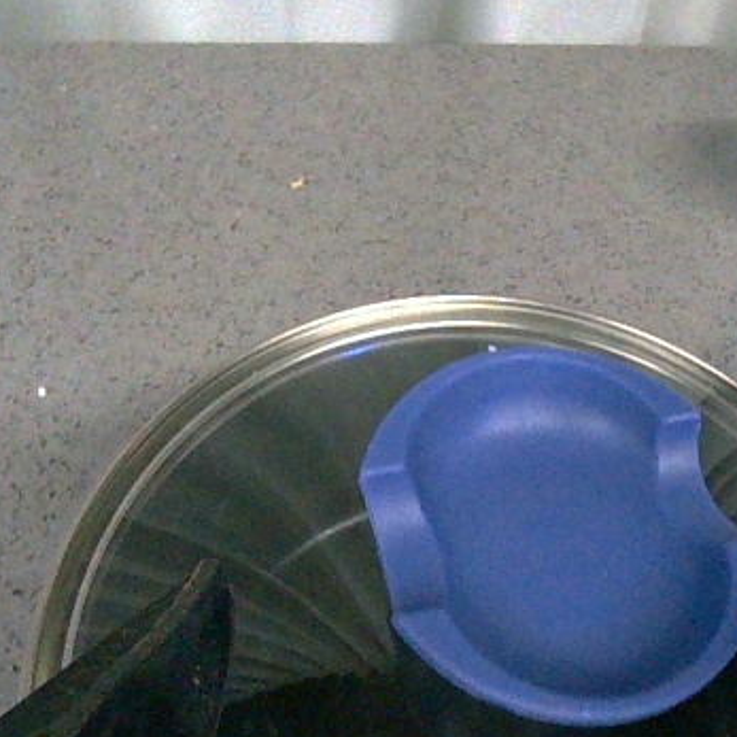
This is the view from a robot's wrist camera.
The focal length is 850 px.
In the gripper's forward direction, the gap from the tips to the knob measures 2.3 cm.
